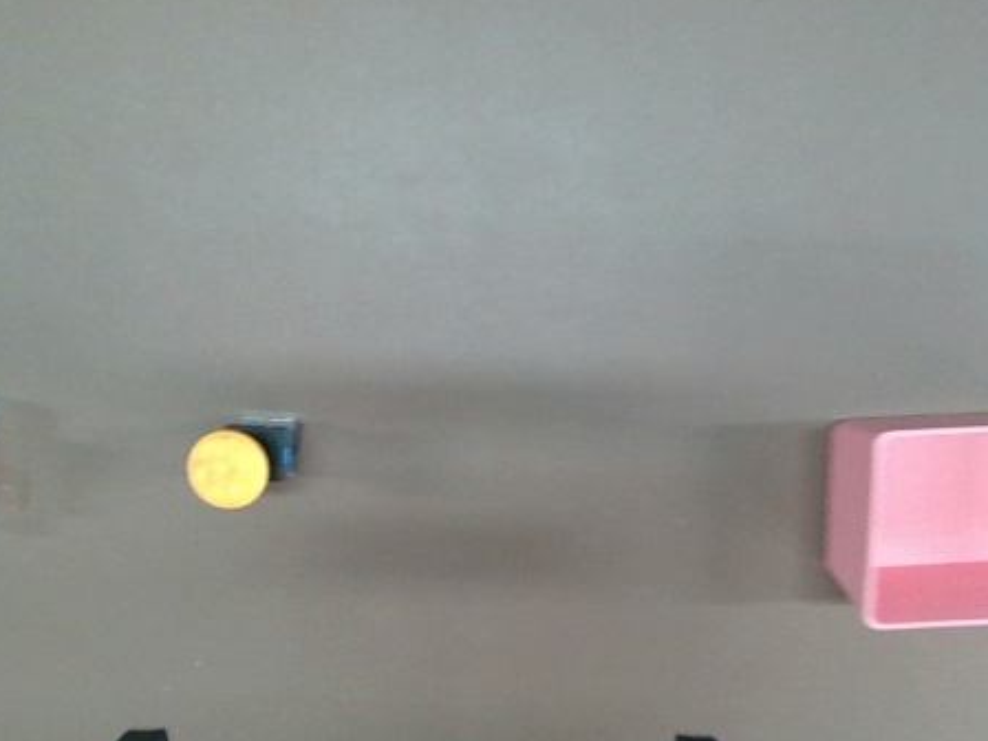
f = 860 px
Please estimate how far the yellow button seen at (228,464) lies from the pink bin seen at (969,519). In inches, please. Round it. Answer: The distance is about 17in.
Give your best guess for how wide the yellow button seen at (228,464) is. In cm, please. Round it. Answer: roughly 4cm
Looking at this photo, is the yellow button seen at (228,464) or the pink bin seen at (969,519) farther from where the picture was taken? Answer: The pink bin, by depth.
